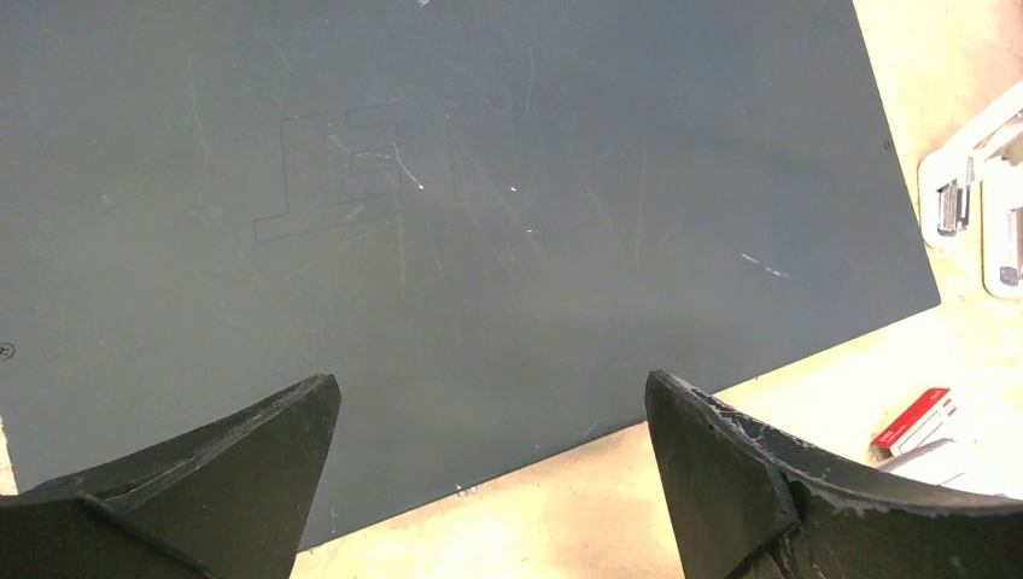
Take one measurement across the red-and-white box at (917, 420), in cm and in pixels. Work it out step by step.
Actual size ≈ 5.7 cm
Endpoints: (876, 436), (956, 406)
Apparent size = √((956 - 876)² + (436 - 406)²) = 85 px
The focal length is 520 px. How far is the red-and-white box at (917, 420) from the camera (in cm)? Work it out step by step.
Depth = focal length · actual size / apparent size = 520 · 5.7 / 85 = 34.9 cm
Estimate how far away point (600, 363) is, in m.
0.24
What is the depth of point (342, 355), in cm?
20.6
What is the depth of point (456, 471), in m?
0.21
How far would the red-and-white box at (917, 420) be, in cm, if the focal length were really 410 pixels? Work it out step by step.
Depth = focal length · actual size / apparent size = 410 · 5.7 / 85 = 27.5 cm
